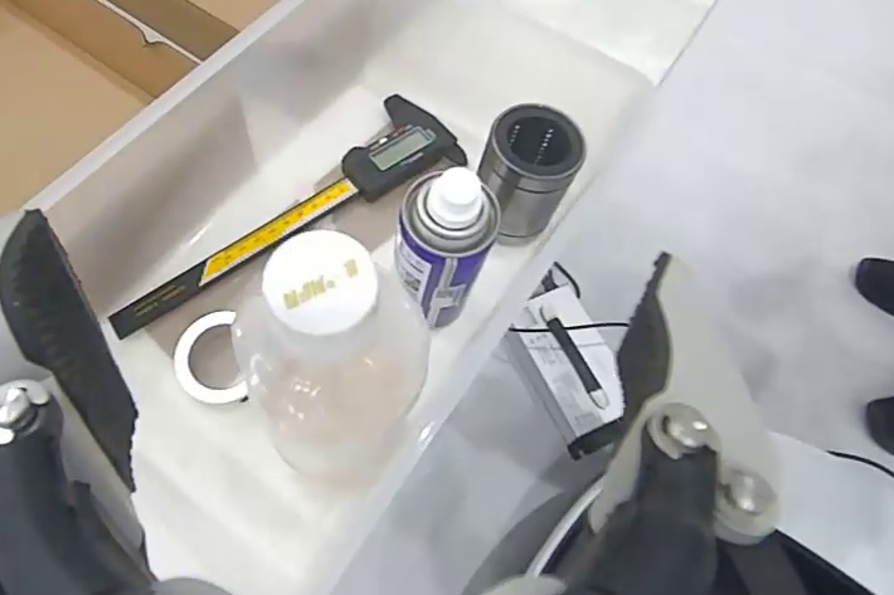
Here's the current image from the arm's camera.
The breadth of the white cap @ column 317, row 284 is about 28 millimeters.
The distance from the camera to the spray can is 253 millimeters.
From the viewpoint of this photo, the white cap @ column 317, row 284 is 150 millimeters away.
